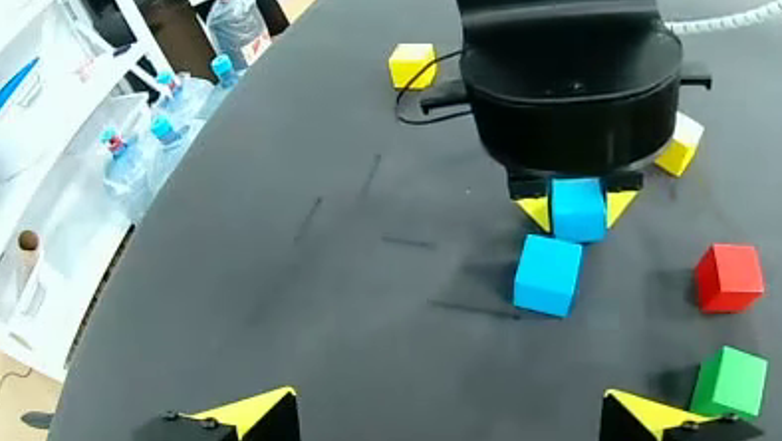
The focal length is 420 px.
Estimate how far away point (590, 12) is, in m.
0.11
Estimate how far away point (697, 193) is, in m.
0.25
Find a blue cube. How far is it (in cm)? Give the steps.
Position in the image: (550, 263)
Edges: (538, 311), (556, 240)
Size in the image = sqrt((556 - 538)^2 + (311 - 240)^2) = 73 px
Physical size ≈ 3.8 cm
Distance from the camera = focal length * physical size / size in the image = 420 * 3.8 / 73 = 21.9 cm
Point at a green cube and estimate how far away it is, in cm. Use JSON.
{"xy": [731, 378], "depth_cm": 16.0}
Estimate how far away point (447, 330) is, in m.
0.23
